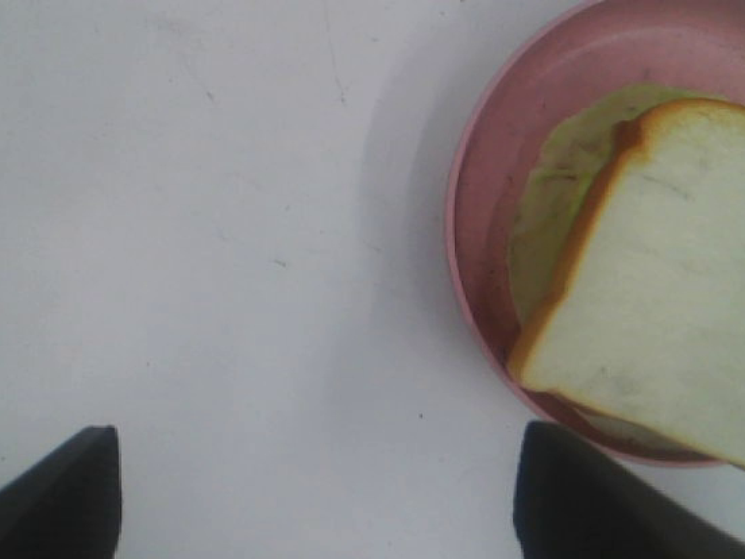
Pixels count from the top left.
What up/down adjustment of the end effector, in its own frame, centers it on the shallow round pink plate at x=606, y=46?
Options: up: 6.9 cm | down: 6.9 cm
up: 6.9 cm
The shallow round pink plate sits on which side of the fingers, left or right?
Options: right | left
right
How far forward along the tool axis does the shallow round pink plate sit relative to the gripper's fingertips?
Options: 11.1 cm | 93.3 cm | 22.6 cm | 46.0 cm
22.6 cm
